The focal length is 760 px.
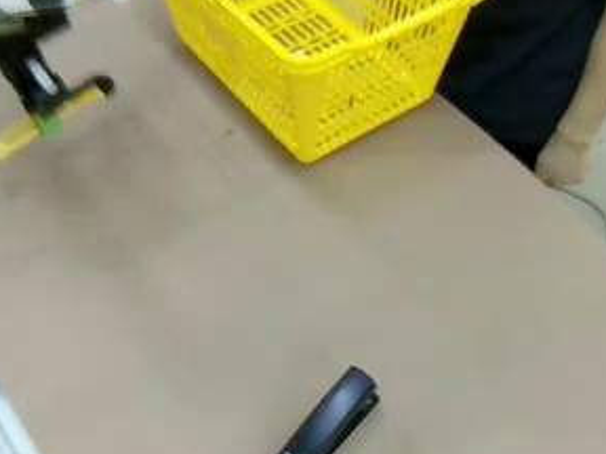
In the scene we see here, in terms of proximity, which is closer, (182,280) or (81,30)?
(182,280)

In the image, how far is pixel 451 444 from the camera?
25.95 inches

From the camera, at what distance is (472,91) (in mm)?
1051

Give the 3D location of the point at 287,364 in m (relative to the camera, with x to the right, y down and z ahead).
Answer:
(-0.015, 0.128, 0.706)

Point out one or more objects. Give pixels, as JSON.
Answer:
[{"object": "small yellow bar", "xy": [17, 137]}]

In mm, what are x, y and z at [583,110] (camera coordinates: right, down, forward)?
(388, -168, 1009)

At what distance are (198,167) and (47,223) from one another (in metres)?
0.179

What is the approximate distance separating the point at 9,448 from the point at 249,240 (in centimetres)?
36.6

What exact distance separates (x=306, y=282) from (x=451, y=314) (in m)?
0.147

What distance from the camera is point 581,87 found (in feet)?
3.264

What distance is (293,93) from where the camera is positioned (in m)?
0.724

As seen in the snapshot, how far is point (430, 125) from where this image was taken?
880mm

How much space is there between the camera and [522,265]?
768mm

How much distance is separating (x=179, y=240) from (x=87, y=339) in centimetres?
14.3

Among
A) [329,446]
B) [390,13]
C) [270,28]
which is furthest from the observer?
[270,28]

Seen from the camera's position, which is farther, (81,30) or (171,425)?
(81,30)

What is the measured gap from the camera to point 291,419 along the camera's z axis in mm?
675

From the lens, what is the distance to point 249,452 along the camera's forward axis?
65.6cm
